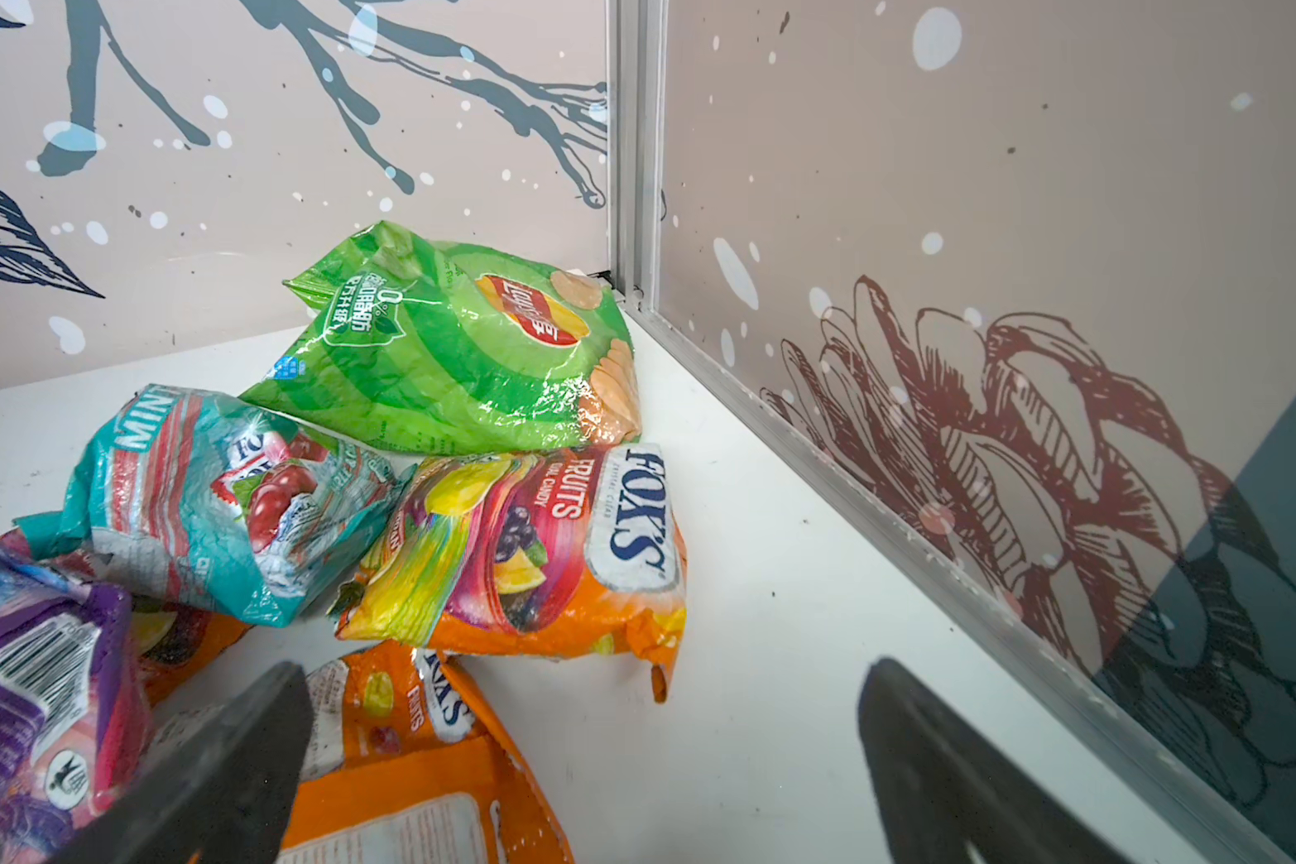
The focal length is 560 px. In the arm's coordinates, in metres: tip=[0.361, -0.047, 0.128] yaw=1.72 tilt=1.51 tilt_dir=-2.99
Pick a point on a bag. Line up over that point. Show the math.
Bag: pixel (531, 554)
Where the gripper would land: below the picture
Offset right in the picture ≈ -0.019 m
Offset up in the picture ≈ 0.078 m
Picture right, in the arm's axes = (cos(yaw), sin(yaw)) = (cos(1.72), sin(1.72)) = (-0.149, 0.989)
Picture up, in the arm's axes = (-sin(yaw), cos(yaw)) = (-0.989, -0.149)
Move = offset right · picture right + offset up · picture up = -0.019 · (-0.149, 0.989) + 0.078 · (-0.989, -0.149) = (-0.074, -0.030) m
Target = tip + move = (0.361, -0.047) + (-0.074, -0.030) = (0.287, -0.077) m
Length of the move = √((-0.074)² + (-0.030)²) = 0.080 m
Lined up already (within 0.02 m)? 0.080 ≥ 0.02, so no
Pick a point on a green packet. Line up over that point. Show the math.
Green packet: pixel (465, 350)
Where the gripper would land: below the picture
Offset right in the picture ≈ -0.057 m
Offset up in the picture ≈ 0.184 m
Picture right, in the arm's axes = (cos(yaw), sin(yaw)) = (cos(1.72), sin(1.72)) = (-0.149, 0.989)
Picture up, in the arm's axes = (-sin(yaw), cos(yaw)) = (-0.989, -0.149)
Move = offset right · picture right + offset up · picture up = -0.057 · (-0.149, 0.989) + 0.184 · (-0.989, -0.149) = (-0.173, -0.084) m
Target = tip + move = (0.361, -0.047) + (-0.173, -0.084) = (0.188, -0.131) m
Length of the move = √((-0.173)² + (-0.084)²) = 0.192 m
Lined up already (within 0.02 m)? 0.192 ≥ 0.02, so no
